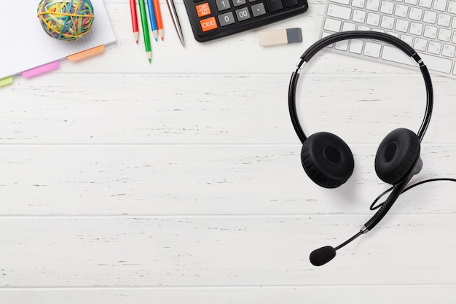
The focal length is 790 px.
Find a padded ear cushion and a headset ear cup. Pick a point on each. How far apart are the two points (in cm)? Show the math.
Padded ear cushion: pixel (397, 155), depth ≈ 91.5 cm
Headset ear cup: pixel (327, 160), depth ≈ 93.5 cm
Gap across the image ≈ 7.8 cm
Depth gap = 93.5 − 91.5 = 2.0 cm
Distance = √(gap across the image² + depth gap²) = √(7.8² + 2.0²) = 8.1 cm
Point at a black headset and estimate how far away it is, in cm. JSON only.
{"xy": [339, 155], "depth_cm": 94.8}
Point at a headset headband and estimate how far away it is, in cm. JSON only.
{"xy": [350, 36], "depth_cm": 96.1}
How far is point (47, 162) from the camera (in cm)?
97.4
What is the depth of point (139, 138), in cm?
97.9
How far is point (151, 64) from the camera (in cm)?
97.8
